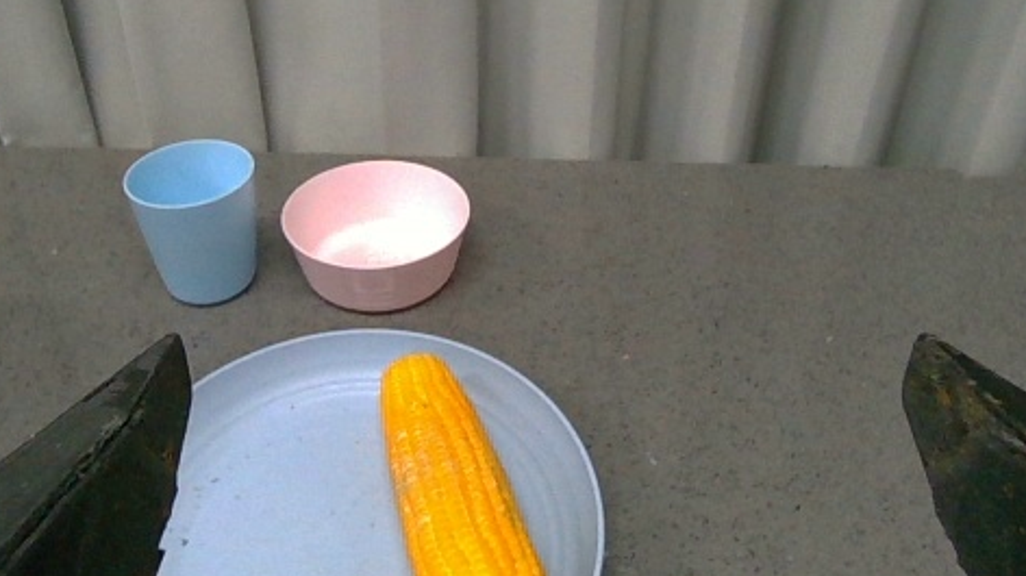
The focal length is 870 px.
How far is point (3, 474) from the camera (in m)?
0.074
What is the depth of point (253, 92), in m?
0.689
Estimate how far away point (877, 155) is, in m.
0.701
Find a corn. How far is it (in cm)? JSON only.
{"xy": [464, 511], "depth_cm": 35.5}
